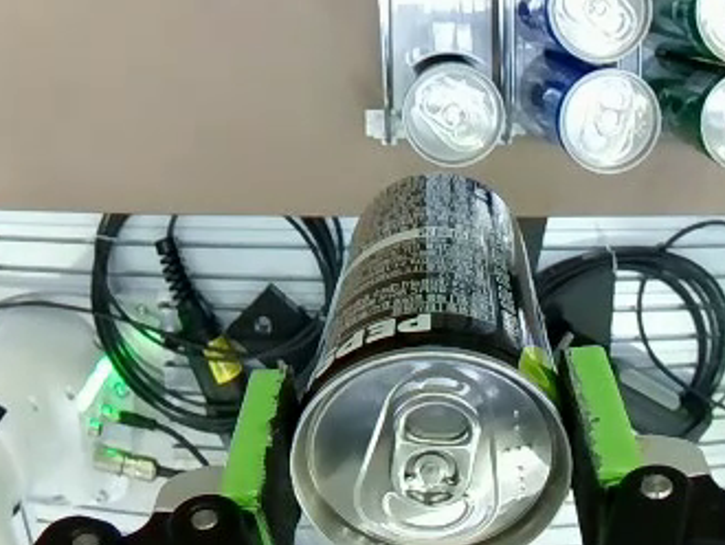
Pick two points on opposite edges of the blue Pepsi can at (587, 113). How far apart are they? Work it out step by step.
True size ≈ 4.7 cm
Edge pixels: (575, 162), (599, 68)
Apparent size = sqrt((599 - 575)^2 + (162 - 68)^2) = 97 px
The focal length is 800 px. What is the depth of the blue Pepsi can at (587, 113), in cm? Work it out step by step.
Distance = focal length * true size / apparent size = 800 * 4.7 / 97 = 38.8 cm
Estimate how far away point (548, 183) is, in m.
0.534
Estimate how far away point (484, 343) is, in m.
0.145
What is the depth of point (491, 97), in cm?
39.7
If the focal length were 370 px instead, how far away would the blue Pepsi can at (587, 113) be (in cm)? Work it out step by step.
Distance = focal length * true size / apparent size = 370 * 4.7 / 97 = 17.9 cm
